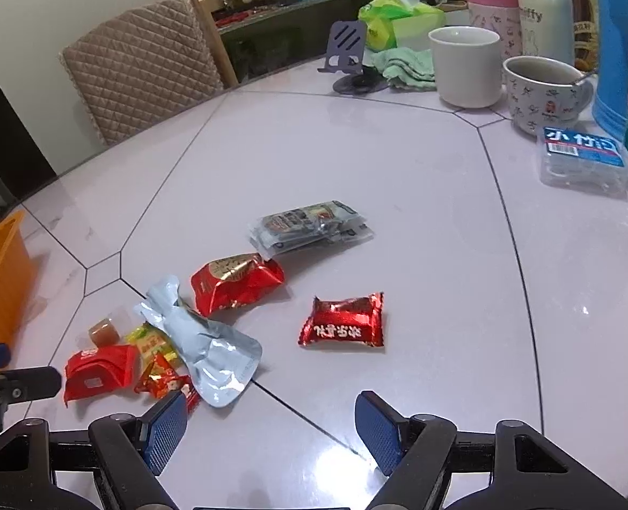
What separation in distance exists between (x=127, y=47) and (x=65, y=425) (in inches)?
44.95

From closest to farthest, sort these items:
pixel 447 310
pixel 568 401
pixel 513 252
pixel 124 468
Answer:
1. pixel 124 468
2. pixel 568 401
3. pixel 447 310
4. pixel 513 252

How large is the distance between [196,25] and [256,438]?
3.894 ft

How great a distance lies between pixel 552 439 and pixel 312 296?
0.615 feet

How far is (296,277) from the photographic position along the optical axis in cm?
30.4

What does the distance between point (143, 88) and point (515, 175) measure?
112.3 centimetres

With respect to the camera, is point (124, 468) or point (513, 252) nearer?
point (124, 468)

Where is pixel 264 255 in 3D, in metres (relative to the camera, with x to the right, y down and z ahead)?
(-0.036, 0.000, 0.288)

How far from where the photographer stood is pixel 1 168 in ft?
8.12

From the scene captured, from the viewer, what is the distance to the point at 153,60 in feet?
3.46

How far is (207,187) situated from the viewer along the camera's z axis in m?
0.43

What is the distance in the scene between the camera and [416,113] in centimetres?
44.7

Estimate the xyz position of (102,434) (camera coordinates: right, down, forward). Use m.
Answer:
(-0.047, 0.039, 0.073)

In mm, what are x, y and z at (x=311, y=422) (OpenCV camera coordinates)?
(0, 96, 219)

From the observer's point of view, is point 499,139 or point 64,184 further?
point 64,184

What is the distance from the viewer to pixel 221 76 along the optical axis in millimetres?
1145

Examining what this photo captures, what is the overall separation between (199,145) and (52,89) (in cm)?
111.5

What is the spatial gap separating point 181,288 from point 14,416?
20.0 cm

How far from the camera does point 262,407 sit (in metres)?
0.23

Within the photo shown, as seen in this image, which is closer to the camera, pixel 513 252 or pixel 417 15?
pixel 513 252

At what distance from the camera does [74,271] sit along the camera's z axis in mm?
389

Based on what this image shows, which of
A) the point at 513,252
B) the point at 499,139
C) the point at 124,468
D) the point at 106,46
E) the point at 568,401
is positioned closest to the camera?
the point at 124,468

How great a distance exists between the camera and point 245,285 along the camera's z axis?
283mm
